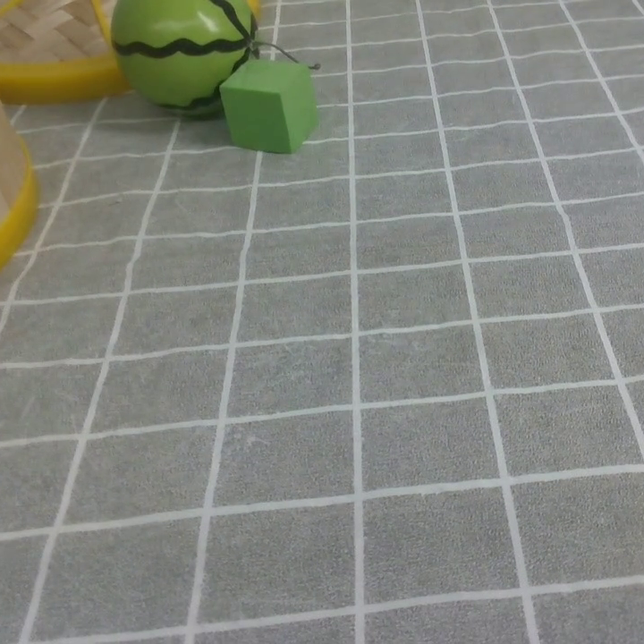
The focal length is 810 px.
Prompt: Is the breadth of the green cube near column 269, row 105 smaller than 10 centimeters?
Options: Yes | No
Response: Yes

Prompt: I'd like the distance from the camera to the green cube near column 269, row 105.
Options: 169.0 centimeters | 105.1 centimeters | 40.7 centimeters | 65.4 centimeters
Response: 40.7 centimeters

